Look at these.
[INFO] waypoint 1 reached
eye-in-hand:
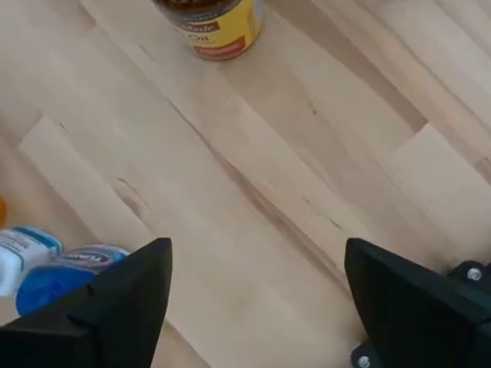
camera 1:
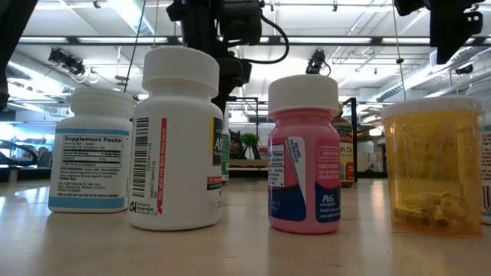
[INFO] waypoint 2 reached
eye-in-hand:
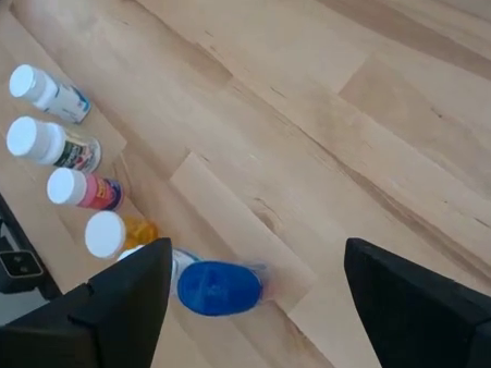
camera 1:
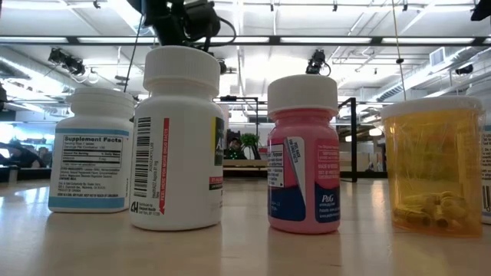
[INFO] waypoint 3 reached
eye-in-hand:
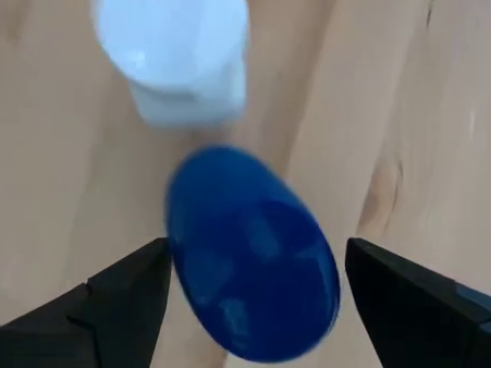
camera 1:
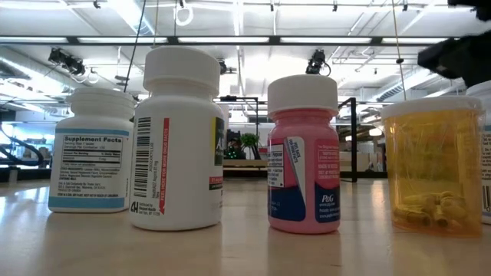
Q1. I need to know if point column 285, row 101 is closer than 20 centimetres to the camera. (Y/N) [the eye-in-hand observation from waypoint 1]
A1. N

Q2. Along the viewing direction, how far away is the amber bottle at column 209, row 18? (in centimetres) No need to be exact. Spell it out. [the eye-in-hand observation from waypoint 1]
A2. Twenty-one centimetres

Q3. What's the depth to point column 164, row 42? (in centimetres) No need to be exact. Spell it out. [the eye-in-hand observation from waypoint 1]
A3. Thirty centimetres

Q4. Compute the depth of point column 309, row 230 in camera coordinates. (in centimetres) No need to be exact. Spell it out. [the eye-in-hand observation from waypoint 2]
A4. Thirty-three centimetres

